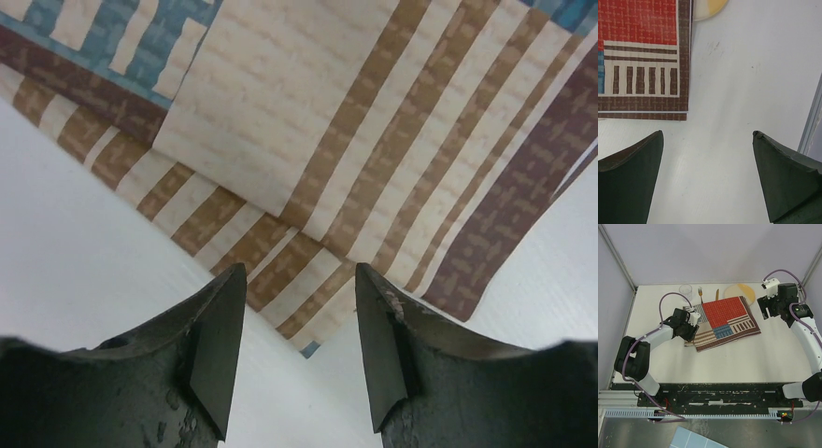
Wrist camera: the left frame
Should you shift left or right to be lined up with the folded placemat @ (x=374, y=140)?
Right.

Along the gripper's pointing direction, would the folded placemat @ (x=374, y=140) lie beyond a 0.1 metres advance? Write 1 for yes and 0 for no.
0

